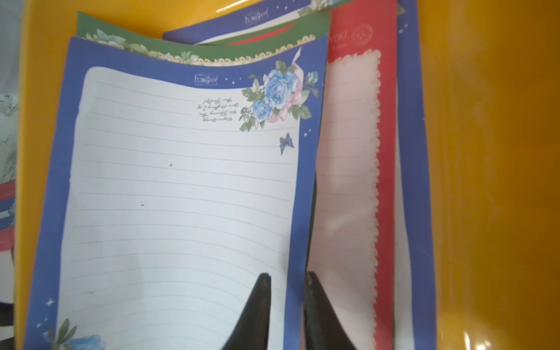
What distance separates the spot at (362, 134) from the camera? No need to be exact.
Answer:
The depth of the spot at (362, 134) is 0.10m.
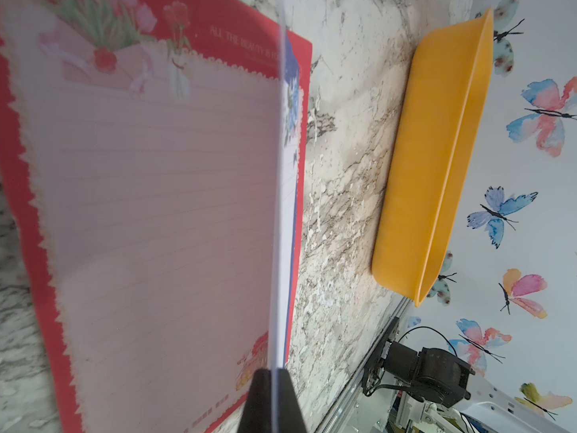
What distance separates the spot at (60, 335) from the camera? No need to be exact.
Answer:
The depth of the spot at (60, 335) is 0.09m.
